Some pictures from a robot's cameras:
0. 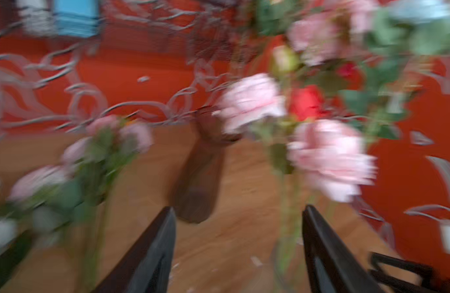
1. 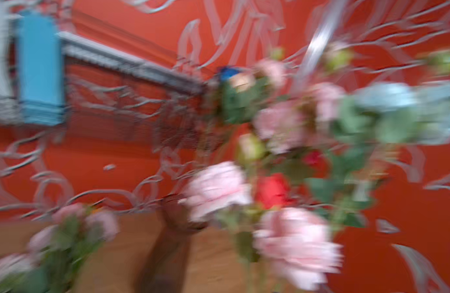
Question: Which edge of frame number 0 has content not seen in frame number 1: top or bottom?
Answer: bottom

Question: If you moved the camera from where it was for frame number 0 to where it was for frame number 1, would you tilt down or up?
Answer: up

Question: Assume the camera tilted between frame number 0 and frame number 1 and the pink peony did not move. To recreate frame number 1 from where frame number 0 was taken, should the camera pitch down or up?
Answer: up

